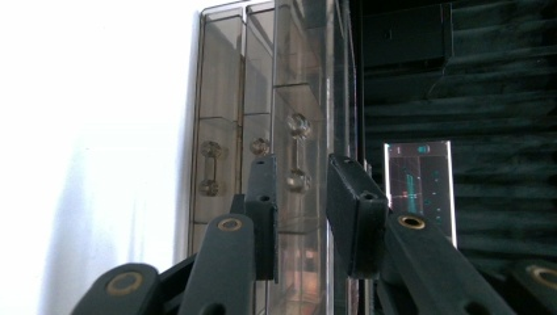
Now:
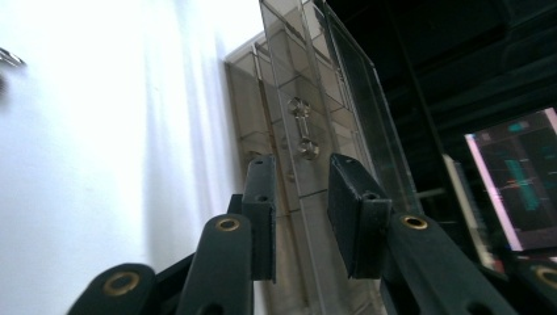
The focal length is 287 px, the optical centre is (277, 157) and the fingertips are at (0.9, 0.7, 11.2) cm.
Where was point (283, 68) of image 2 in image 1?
[283, 63]
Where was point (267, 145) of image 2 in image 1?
[231, 134]
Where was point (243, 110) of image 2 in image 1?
[210, 85]
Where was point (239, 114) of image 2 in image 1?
[203, 88]
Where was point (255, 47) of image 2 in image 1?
[246, 12]
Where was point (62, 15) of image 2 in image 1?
out of view
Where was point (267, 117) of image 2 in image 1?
[239, 104]
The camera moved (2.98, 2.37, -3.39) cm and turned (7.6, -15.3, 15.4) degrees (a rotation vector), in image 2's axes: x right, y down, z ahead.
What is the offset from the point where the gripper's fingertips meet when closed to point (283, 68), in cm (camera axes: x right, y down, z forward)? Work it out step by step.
Match in image 1: (283, 63)
Lens distortion: small
Corrected for the turn = (283, 63) rotated by (-7.6, 15.3, -15.4) degrees = (339, 93)
Shift in x = 339 - 283 = 56 px
Pixels from centre = 339 - 277 = 62 px
Depth = (focal length * move right - pixels from centre * move ahead) / shift = (287 * 2.98 - 62 * (-3.39)) / 56 = (855.26 - (-210.18)) / 56 = 1065.44 / 56 = 19.0 cm
Right of the camera = (x - centre x) * depth / focal length = (283 - 277) * 19.0 / 287 = 0.4 cm
Down from the camera = (y - centre y) * depth / focal length = (68 - 157) * 19.0 / 287 = -5.9 cm
From the fingertips = (right, down, depth) - fingertips = (0.4, -5.9, 19.0) - (0.9, 0.7, 11.2) = (-0.5, -6.6, 7.8) cm
Would closing now pinch that exact spot? no
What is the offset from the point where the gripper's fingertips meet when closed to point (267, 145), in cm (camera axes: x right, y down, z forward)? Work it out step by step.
Match in image 1: (231, 134)
Lens distortion: small
Corrected for the turn = (231, 134) rotated by (-7.6, 15.3, -15.4) degrees = (308, 175)
Shift in x = 308 - 267 = 41 px
Pixels from centre = 308 - 277 = 31 px
Depth = (focal length * move right - pixels from centre * move ahead) / shift = (287 * 2.98 - 31 * (-3.39)) / 41 = (855.26 - (-105.09)) / 41 = 960.35 / 41 = 23.4 cm
Right of the camera = (x - centre x) * depth / focal length = (267 - 277) * 23.4 / 287 = -0.8 cm
Down from the camera = (y - centre y) * depth / focal length = (145 - 157) * 23.4 / 287 = -1.0 cm
From the fingertips = (right, down, depth) - fingertips = (-0.8, -1.0, 23.4) - (0.9, 0.7, 11.2) = (-1.7, -1.7, 12.2) cm
Would closing now pinch that exact spot? no
